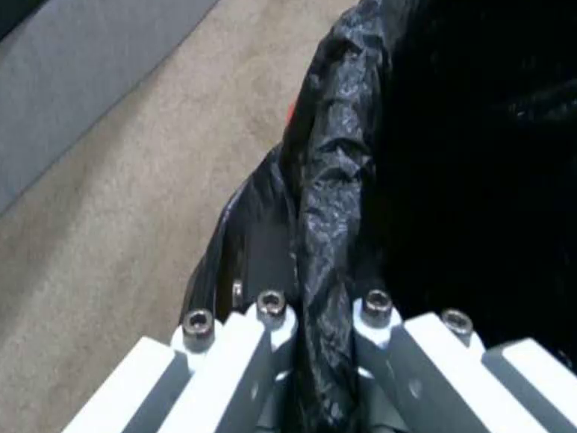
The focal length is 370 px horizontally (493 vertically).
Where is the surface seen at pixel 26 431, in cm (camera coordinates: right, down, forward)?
(-28.9, 17.8, 37.9)

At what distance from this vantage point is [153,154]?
0.57m

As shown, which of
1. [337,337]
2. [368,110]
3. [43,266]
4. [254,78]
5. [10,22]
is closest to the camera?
[337,337]

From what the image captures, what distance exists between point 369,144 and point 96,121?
22.74 inches

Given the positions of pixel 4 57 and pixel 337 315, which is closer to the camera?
pixel 337 315

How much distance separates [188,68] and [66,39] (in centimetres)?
24.7

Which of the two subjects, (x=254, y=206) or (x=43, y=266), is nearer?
(x=254, y=206)

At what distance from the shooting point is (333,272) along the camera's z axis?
0.320ft

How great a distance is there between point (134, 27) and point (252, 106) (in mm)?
216

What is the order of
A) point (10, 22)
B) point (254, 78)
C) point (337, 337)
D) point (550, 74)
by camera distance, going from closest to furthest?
point (337, 337), point (550, 74), point (10, 22), point (254, 78)

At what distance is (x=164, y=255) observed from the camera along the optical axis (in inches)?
19.66

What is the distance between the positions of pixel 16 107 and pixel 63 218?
0.12 m

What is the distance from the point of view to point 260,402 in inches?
3.31

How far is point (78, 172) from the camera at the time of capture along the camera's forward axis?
53.3cm

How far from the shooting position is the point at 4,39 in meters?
0.37

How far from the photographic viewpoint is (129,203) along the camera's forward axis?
526 millimetres

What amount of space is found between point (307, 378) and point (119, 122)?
593 millimetres

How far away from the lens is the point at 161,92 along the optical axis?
2.078ft

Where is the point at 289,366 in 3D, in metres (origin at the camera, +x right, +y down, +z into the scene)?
(0.000, 0.029, 0.094)

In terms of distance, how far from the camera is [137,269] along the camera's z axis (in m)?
0.48

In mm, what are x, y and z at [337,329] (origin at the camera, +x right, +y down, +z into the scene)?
(12, 21, 91)

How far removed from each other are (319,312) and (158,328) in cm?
41.2

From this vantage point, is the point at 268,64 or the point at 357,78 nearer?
the point at 357,78
